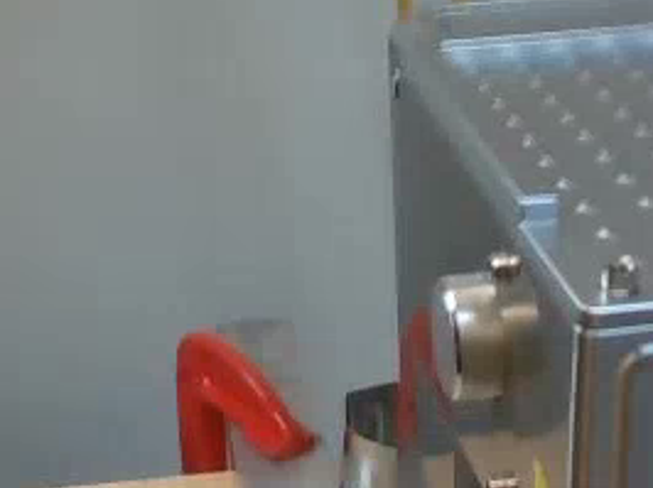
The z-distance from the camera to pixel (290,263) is 37.2 in.
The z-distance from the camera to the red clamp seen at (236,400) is 31.9 in.
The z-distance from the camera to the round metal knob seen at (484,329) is 16.5 in.
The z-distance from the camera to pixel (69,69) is 34.0 in.
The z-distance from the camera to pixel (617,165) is 16.8 in.
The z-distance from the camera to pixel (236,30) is 34.3 in.
